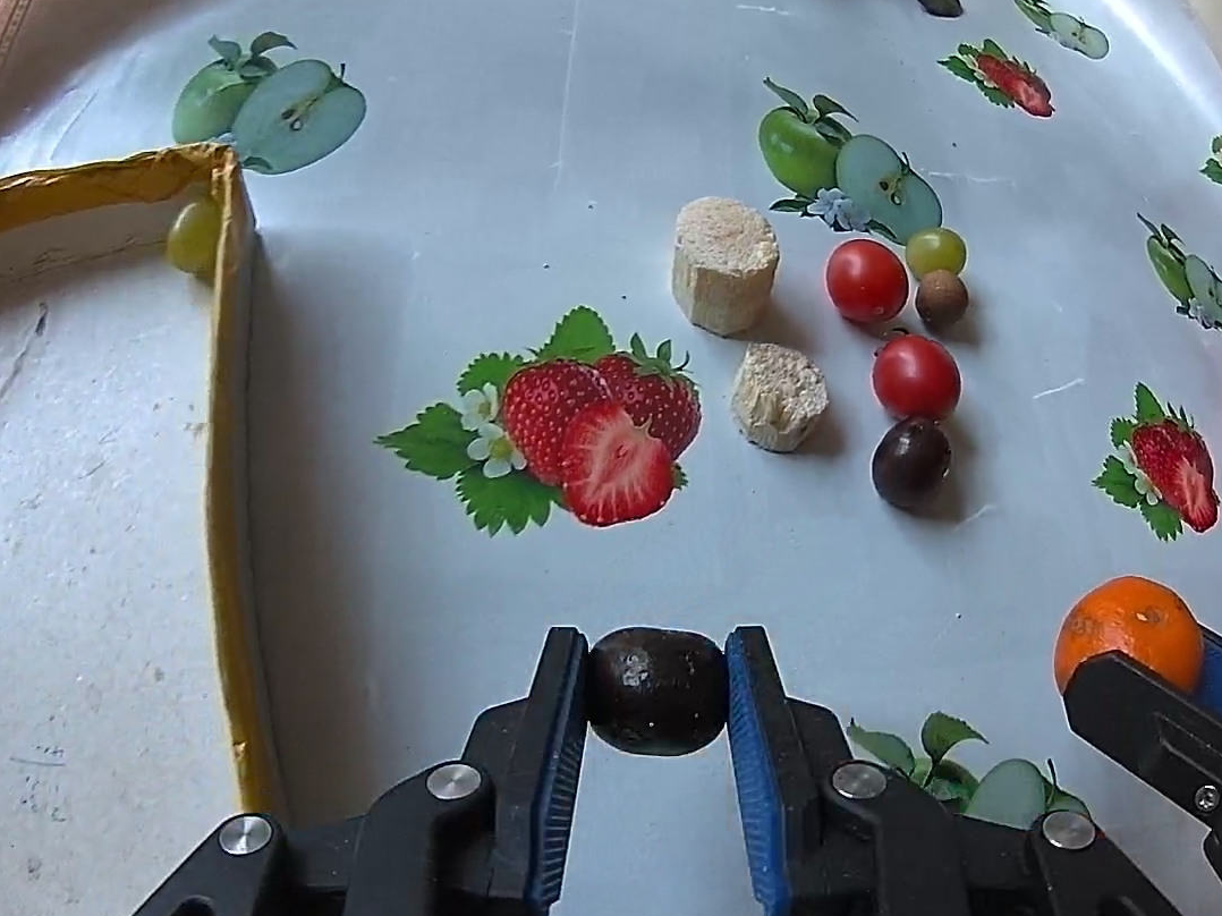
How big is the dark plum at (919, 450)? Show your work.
Physical span ≈ 3.0 cm
Edges: (885, 502), (938, 422)
Span in pixels = sqrt((938 - 885)^2 + (502 - 422)^2) = 96 px
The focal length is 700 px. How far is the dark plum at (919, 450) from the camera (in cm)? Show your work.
Depth = focal length * physical span / span in pixels = 700 * 3.0 / 96 = 21.9 cm
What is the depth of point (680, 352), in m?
0.225
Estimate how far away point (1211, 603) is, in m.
0.220
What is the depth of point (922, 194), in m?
0.287
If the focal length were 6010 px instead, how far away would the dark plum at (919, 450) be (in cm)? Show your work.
Depth = focal length * physical span / span in pixels = 6010 * 3.0 / 96 = 187.8 cm
